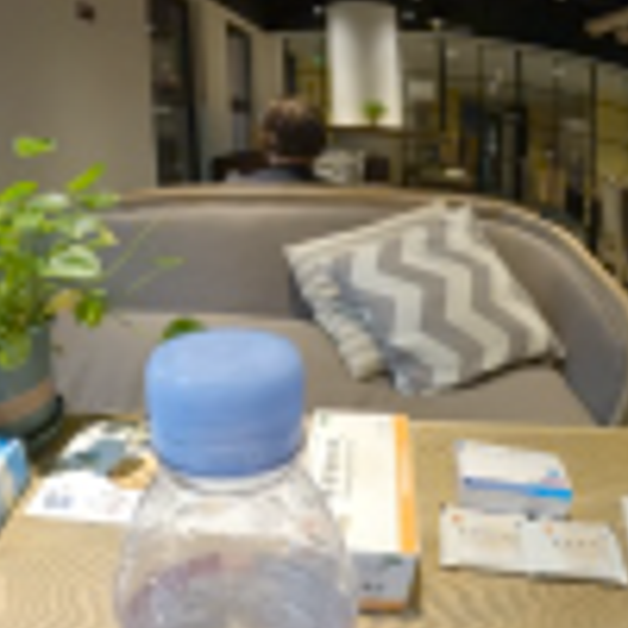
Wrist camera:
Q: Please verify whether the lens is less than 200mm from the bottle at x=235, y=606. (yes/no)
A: Yes
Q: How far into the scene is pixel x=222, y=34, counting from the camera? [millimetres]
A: 4556mm
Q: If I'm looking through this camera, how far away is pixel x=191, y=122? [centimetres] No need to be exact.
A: 432cm
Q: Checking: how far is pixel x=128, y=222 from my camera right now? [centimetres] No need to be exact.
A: 139cm
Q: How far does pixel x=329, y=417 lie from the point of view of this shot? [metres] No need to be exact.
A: 0.42m
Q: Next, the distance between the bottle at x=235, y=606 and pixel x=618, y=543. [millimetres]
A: 376mm
